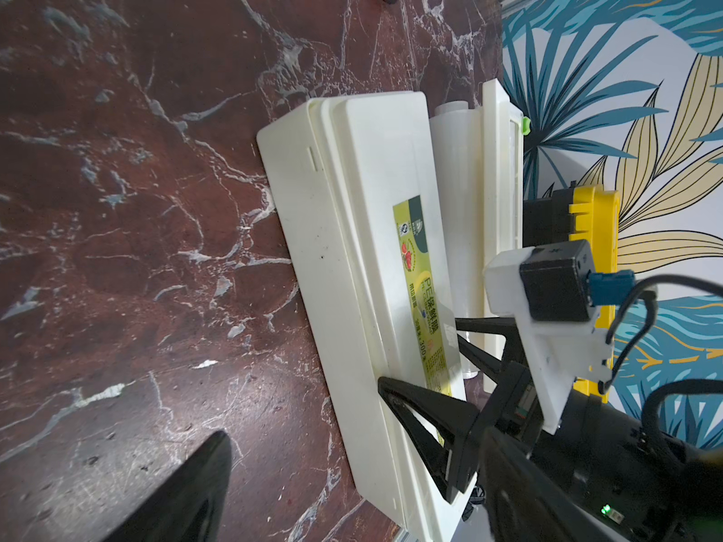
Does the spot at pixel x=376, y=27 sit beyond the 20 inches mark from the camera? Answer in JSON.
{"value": false}
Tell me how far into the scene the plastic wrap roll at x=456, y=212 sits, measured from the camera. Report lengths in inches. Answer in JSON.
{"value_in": 14.5}
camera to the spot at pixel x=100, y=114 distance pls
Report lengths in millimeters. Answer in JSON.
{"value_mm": 154}
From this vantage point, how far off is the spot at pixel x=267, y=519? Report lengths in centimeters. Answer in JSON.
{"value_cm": 24.1}
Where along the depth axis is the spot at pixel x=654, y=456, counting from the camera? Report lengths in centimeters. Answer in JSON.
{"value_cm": 15.5}
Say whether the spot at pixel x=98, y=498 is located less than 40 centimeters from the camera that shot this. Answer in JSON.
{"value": true}
